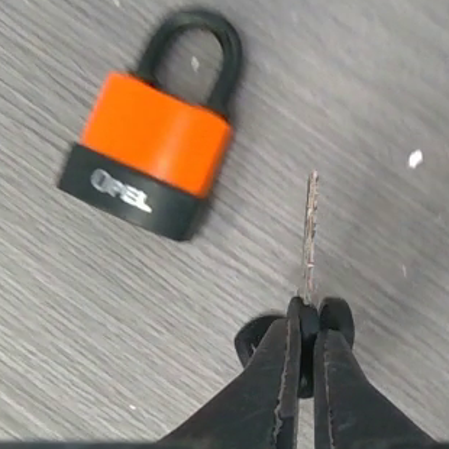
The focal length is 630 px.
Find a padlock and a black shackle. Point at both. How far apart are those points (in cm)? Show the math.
Padlock: at (139, 173), depth ≈ 19.4 cm
Black shackle: at (196, 18), depth ≈ 20.0 cm
Offset in the image plane ≈ 5.3 cm
Depth offset = 20.0 - 19.4 = 0.6 cm
Straight-line distance = √(offset in the image plane² + depth offset²) = √(5.3² + 0.6²) = 5.3 cm
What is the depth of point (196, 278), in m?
0.221
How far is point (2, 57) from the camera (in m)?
0.216
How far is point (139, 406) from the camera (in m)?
0.230
